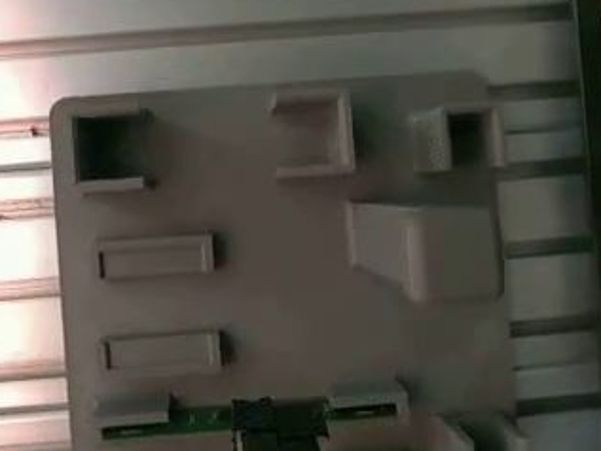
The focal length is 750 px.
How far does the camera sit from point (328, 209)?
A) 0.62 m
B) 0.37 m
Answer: B
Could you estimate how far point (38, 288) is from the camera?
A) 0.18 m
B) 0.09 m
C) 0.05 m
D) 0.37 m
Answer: D
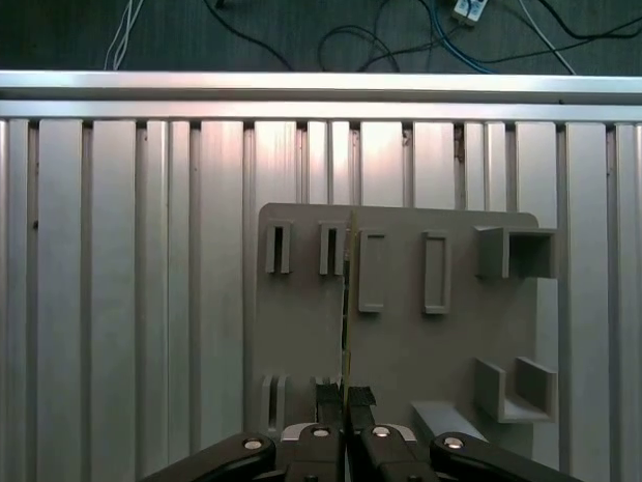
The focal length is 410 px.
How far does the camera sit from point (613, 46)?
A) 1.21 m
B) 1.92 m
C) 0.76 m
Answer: A
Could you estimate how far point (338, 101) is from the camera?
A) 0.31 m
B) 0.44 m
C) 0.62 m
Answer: A
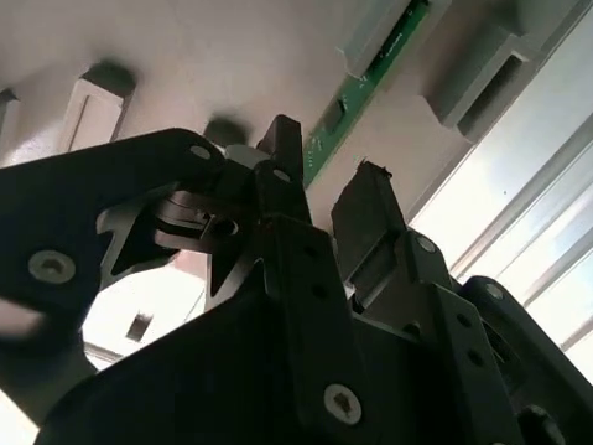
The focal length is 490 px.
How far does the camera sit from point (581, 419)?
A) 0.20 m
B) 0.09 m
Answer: B
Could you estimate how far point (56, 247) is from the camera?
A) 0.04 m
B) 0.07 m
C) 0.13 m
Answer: B
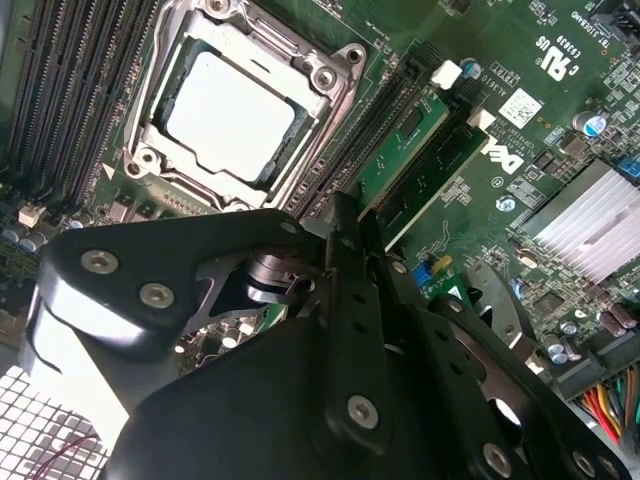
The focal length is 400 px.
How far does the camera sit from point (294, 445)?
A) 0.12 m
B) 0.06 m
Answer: B
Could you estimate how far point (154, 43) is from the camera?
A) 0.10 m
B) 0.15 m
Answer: B
